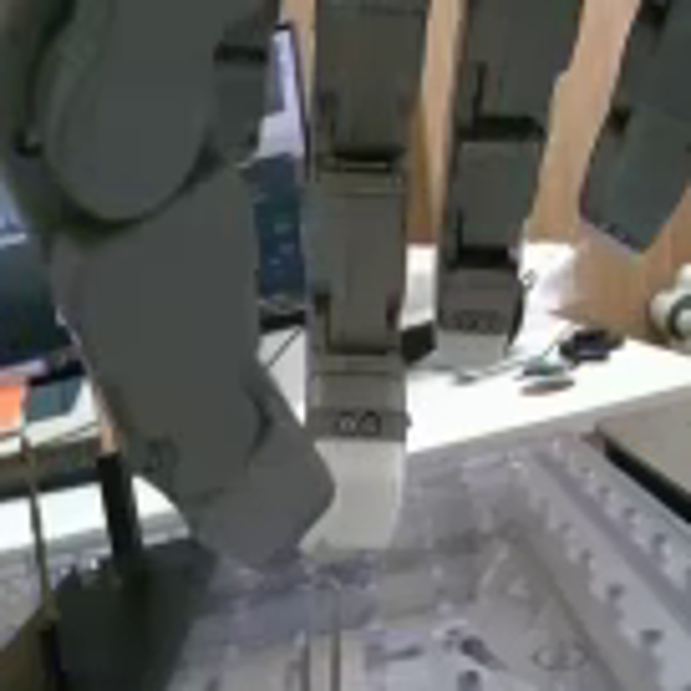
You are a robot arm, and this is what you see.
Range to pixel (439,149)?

2449 mm

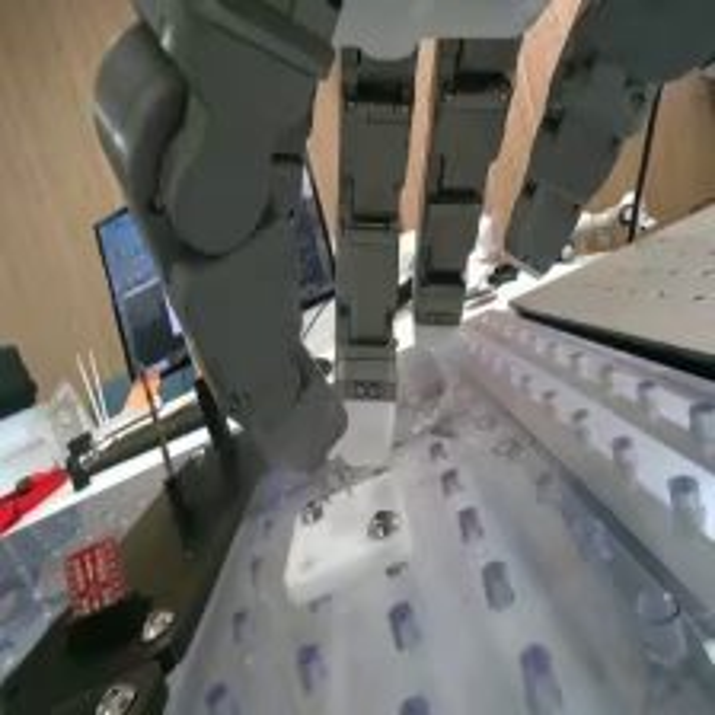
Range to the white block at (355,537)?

133 mm

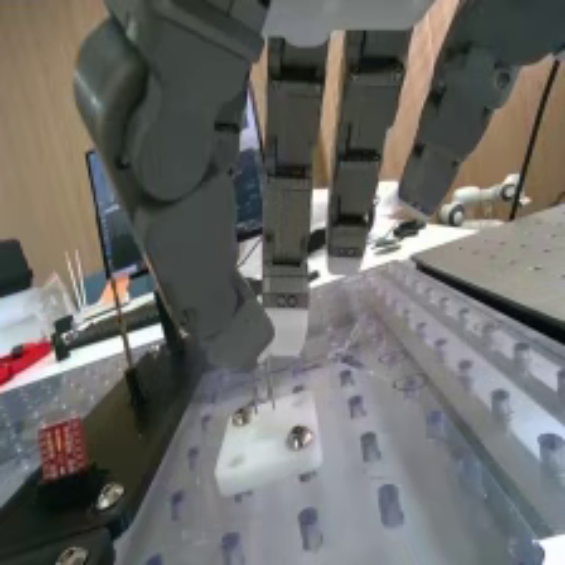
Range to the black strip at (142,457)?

148 mm

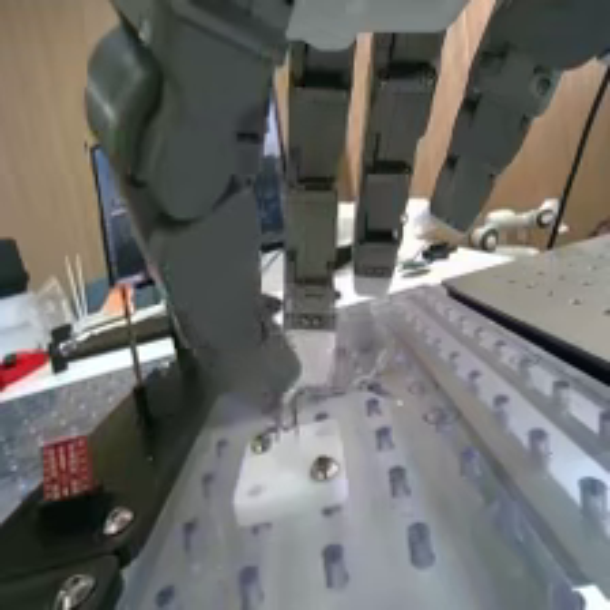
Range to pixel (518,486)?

112 mm

